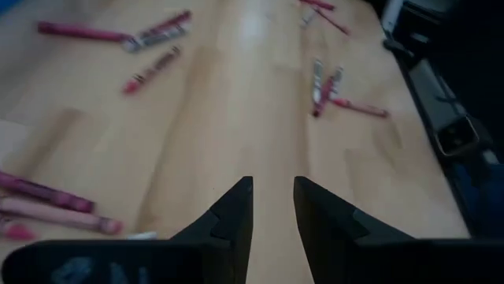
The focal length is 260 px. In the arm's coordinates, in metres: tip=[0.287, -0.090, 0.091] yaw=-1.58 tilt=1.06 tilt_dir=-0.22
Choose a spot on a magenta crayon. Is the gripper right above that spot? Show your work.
Magenta crayon: at (60, 198)
Where the gripper would land: (219, 252)
Offset right in the picture ≈ -0.110 m
Offset up in the picture ≈ 0.021 m
Picture right, in the arm's axes = (cos(yaw), sin(yaw)) = (cos(-1.58), sin(-1.58)) = (-0.009, -1.000)
Picture up, in the arm's axes = (-sin(yaw), cos(yaw)) = (1.000, -0.009)
Move = offset right × picture right + offset up × picture up = -0.110 × (-0.009, -1.000) + 0.021 × (1.000, -0.009) = (0.022, 0.110) m
New position = tip + move = (0.287, -0.090) + (0.022, 0.110) = (0.309, 0.020) m
Length of the move = √(0.022² + 0.110²) = 0.112 m
Lined up (within 0.02 m)? 0.112 ≥ 0.02, so no
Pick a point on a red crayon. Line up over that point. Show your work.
Red crayon: at (48, 28)
Where the gripper would land: (219, 252)
Offset right in the picture ≈ -0.185 m
Offset up in the picture ≈ 0.180 m
Picture right, in the arm's axes = (cos(yaw), sin(yaw)) = (cos(-1.58), sin(-1.58)) = (-0.009, -1.000)
Picture up, in the arm's axes = (-sin(yaw), cos(yaw)) = (1.000, -0.009)
Move = offset right × picture right + offset up × picture up = -0.185 × (-0.009, -1.000) + 0.180 × (1.000, -0.009) = (0.182, 0.183) m
New position = tip + move = (0.287, -0.090) + (0.182, 0.183) = (0.469, 0.093) m
Length of the move = √(0.182² + 0.183²) = 0.258 m
Lined up to begin with (within 0.02 m)? 0.258 ≥ 0.02, so no
